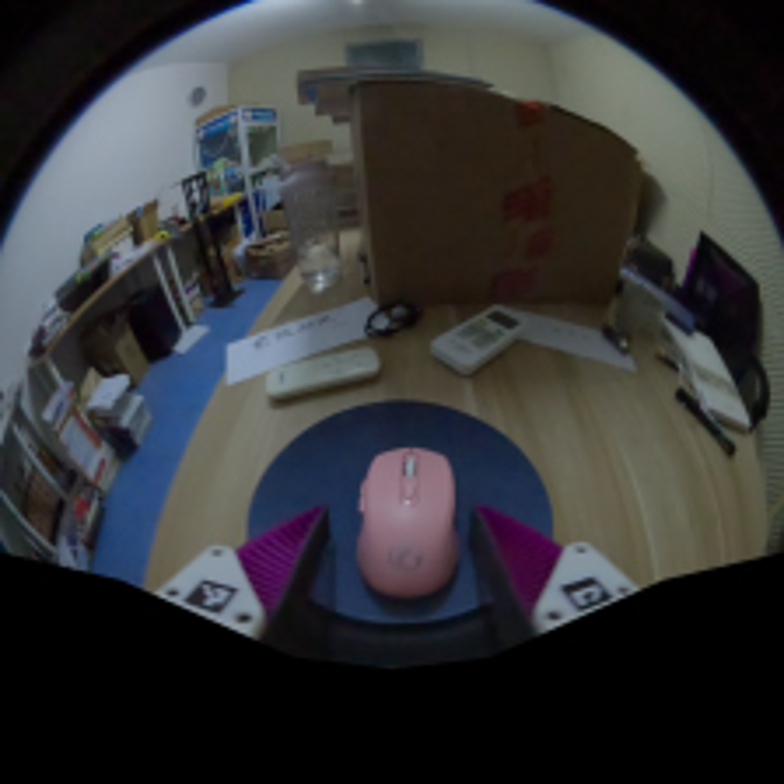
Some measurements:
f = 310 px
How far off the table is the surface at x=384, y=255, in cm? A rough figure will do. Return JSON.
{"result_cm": 8}
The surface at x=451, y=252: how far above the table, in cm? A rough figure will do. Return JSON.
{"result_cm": 8}
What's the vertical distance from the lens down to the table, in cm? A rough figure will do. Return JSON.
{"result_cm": 21}
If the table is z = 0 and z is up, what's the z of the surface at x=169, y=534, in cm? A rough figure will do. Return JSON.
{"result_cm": 0}
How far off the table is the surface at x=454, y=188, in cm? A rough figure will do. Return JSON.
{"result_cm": 17}
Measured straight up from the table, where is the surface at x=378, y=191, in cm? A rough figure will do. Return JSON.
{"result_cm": 17}
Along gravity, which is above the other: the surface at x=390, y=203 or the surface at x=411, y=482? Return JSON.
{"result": "surface at x=390, y=203"}
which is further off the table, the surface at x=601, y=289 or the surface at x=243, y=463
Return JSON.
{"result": "surface at x=601, y=289"}
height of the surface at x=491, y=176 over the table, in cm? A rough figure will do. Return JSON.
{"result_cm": 19}
